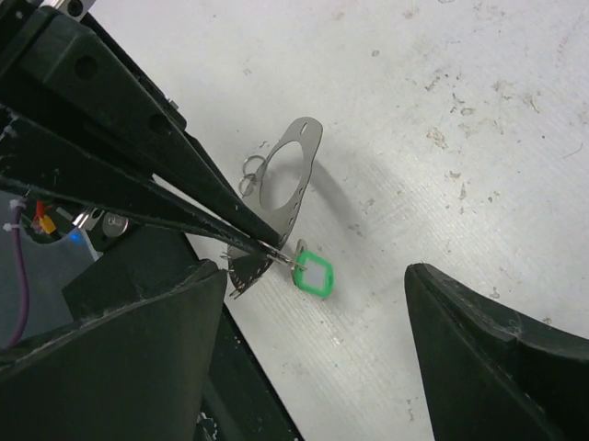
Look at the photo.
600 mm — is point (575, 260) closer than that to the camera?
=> Yes
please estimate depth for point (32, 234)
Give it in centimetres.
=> 43.7 cm
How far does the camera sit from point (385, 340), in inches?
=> 11.7 in
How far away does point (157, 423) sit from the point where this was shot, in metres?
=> 0.093 m
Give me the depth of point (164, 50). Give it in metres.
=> 0.442 m
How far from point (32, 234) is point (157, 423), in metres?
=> 0.424 m
